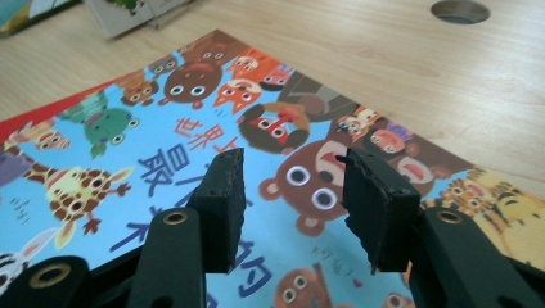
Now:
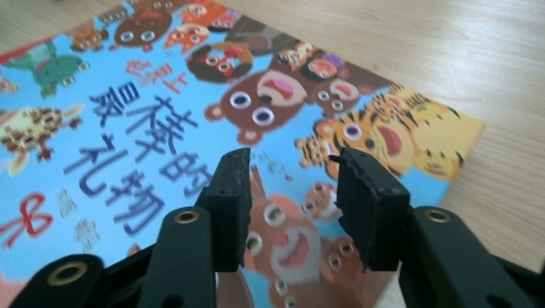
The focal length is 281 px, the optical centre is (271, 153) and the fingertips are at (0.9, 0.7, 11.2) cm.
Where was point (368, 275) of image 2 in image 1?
out of view
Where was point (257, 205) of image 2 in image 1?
out of view
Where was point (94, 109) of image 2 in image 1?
[142, 175]
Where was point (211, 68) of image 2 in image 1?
[264, 133]
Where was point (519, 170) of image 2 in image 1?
out of view
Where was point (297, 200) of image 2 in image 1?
out of view
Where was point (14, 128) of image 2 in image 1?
[63, 191]
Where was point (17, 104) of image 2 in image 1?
[67, 162]
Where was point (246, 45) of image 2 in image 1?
[301, 107]
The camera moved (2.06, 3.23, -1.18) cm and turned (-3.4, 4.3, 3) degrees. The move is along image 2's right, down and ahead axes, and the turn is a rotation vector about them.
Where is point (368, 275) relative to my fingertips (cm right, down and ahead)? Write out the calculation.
Match in image 1: out of view, so can't triangulate
Depth ≈ 10.2 cm
Right of the camera = (x − centre x) × depth / focal length = (368 − 271) × 10.2 / 281 = 3.5 cm
Down from the camera = (y − centre y) × depth / focal length = (275 − 153) × 10.2 / 281 = 4.4 cm
Offset = (right, down, depth) − fingertips = (3.5, 4.4, 10.2) − (0.9, 0.7, 11.2) = (2.6, 3.7, -1.0) cm
Is that point where the fingertips would close? no
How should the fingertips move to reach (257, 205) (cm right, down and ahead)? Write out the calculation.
Match in image 1: out of view, so can't triangulate
Depth ≈ 12.0 cm
Right of the camera = (x − centre x) × depth / focal length = (257 − 271) × 12.0 / 281 = -0.6 cm
Down from the camera = (y − centre y) × depth / focal length = (205 − 153) × 12.0 / 281 = 2.2 cm
Offset = (right, down, depth) − fingertips = (-0.6, 2.2, 12.0) − (0.9, 0.7, 11.2) = (-1.5, 1.5, 0.8) cm
Is that point where the fingertips would close? maybe
